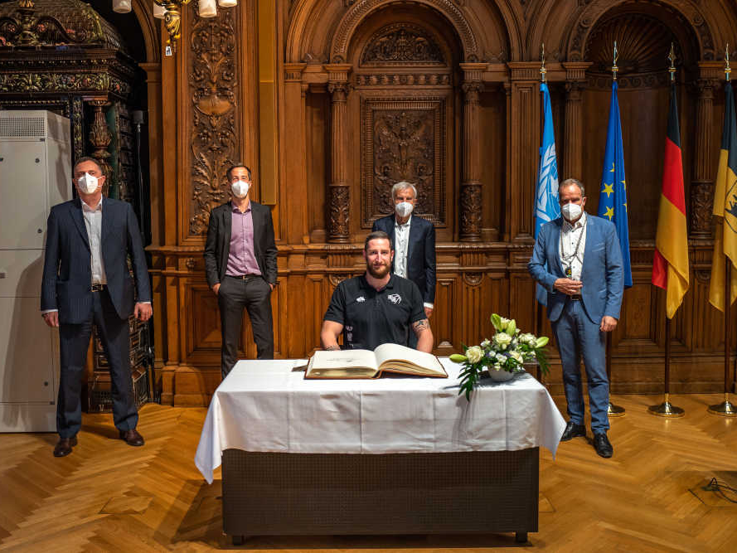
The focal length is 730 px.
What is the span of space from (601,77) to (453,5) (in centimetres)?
143

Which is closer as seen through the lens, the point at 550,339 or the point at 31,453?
the point at 31,453

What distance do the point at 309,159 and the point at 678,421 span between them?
11.4ft

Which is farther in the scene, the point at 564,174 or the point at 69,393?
the point at 564,174

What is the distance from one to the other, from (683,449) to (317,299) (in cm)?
291

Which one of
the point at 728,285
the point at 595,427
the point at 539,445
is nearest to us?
the point at 539,445

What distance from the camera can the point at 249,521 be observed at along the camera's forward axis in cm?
315

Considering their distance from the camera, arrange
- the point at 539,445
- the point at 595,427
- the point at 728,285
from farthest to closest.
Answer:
the point at 728,285, the point at 595,427, the point at 539,445

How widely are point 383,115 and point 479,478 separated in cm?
373

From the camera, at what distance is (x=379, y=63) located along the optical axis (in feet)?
19.9

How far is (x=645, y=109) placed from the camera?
6193 mm

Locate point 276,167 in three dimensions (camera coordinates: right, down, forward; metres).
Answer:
(-0.72, -0.85, 5.75)

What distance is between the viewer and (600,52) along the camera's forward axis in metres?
6.15

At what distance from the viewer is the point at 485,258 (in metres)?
5.95

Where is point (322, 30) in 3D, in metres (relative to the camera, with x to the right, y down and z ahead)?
(-0.37, -1.98, 5.90)

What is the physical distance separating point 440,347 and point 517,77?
2.25 meters

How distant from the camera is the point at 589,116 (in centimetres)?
621

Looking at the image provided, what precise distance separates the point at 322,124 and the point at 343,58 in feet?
1.87

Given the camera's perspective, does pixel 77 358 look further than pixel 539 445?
Yes

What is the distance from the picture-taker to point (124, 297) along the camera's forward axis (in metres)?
4.77

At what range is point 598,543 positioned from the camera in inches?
129

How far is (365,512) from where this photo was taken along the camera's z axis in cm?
314

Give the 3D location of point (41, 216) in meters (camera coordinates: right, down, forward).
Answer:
(-2.22, -0.40, 5.02)
